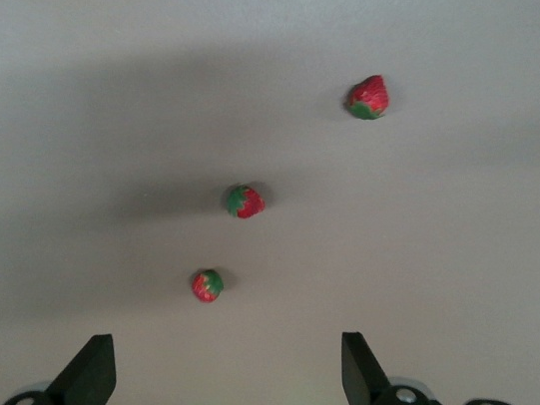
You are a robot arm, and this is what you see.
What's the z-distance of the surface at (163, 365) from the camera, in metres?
0.476 m
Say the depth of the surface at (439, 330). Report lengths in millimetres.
459 mm
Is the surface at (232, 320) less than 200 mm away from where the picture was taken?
nope
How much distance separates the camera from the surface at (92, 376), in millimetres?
127 mm
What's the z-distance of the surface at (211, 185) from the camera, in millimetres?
375 mm
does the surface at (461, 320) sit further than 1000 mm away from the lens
nope
